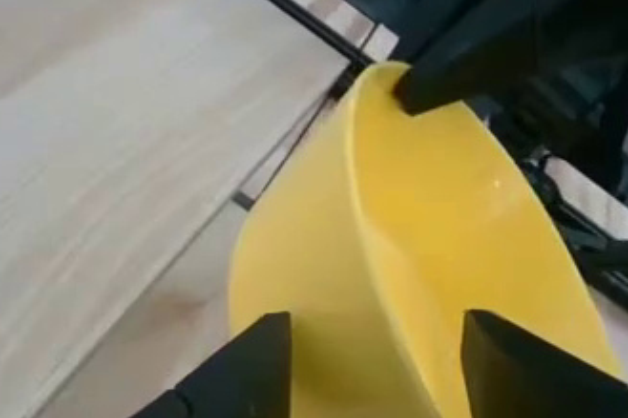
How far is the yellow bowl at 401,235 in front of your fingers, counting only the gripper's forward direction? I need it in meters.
About 0.090 meters, forward only.

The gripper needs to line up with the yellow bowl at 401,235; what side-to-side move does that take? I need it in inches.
I'd say 0.5 inches to the right.

